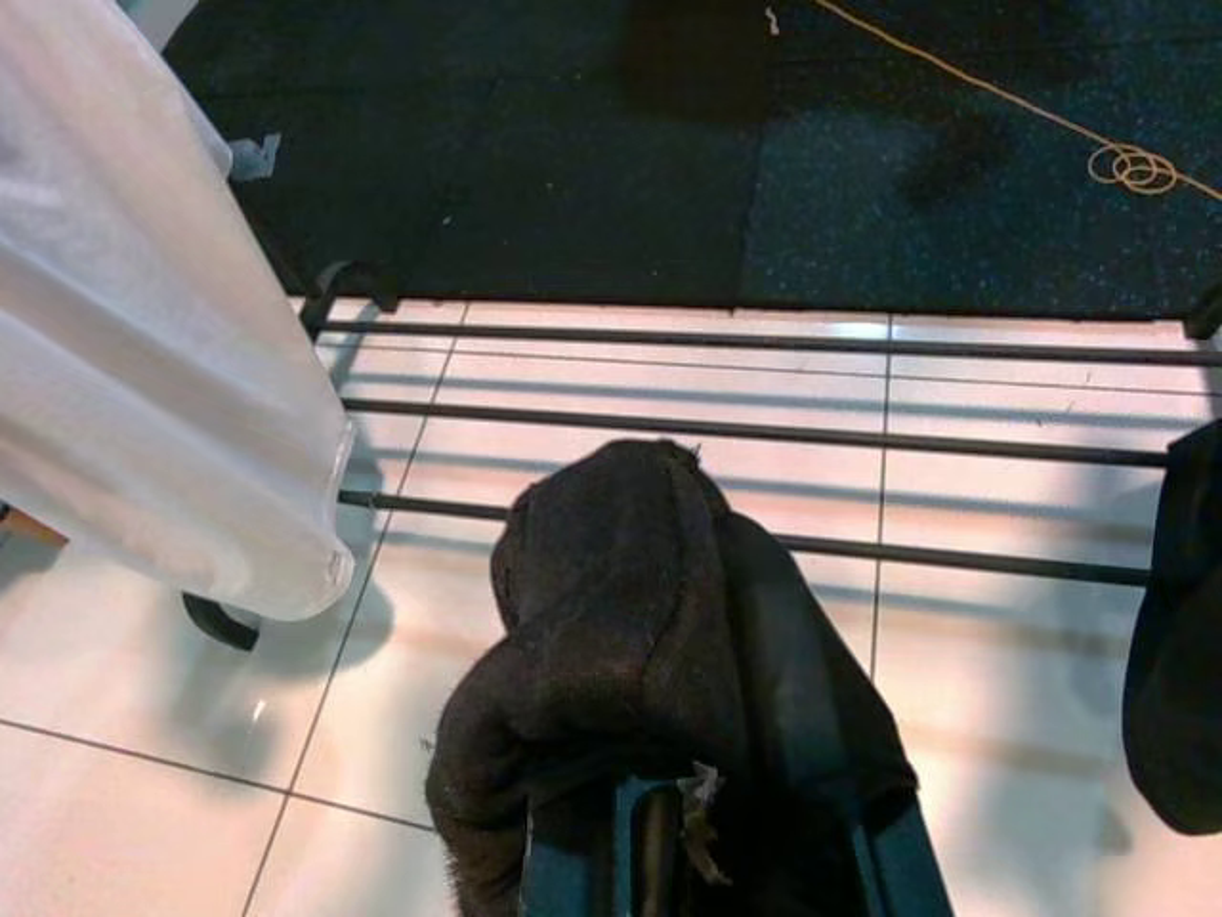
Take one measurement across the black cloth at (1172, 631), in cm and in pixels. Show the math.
True size ≈ 29.3 cm
Endpoints: (1172, 446), (1172, 828)
Size in the image = 828 − 446 = 382 px
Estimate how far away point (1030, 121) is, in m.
0.952
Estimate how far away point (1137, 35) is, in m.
0.979
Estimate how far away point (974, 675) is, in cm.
65.8
